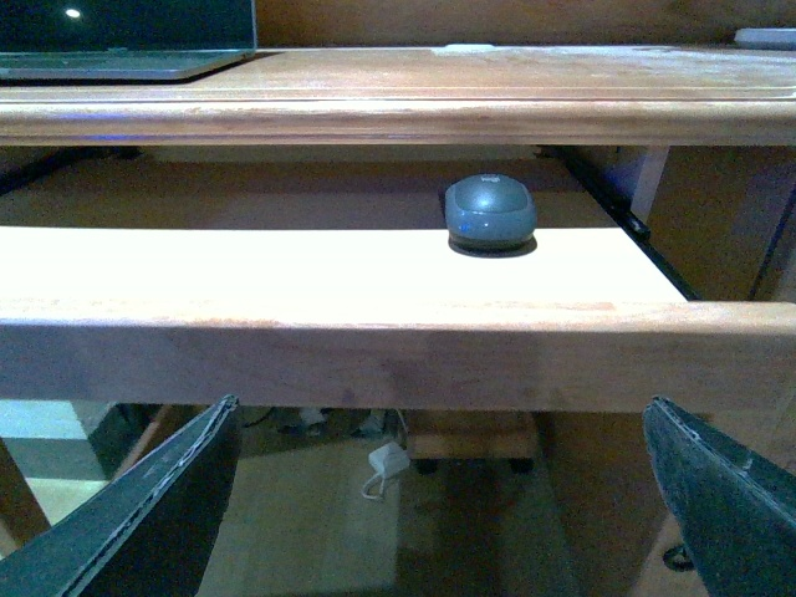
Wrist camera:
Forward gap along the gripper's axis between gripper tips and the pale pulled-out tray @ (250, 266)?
About 18.7 centimetres.

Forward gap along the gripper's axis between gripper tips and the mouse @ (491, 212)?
About 20.1 centimetres.

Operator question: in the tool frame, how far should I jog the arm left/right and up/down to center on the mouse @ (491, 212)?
To center the mouse @ (491, 212) on the tool axis, the gripper moves 4.6 centimetres right and 2.8 centimetres down.

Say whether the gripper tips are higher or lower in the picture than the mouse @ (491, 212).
The gripper tips are lower in the picture.

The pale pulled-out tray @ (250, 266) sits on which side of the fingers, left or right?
Left, judging by the image.

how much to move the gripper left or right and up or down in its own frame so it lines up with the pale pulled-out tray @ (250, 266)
Move the gripper 9.5 centimetres left and 5.7 centimetres down.

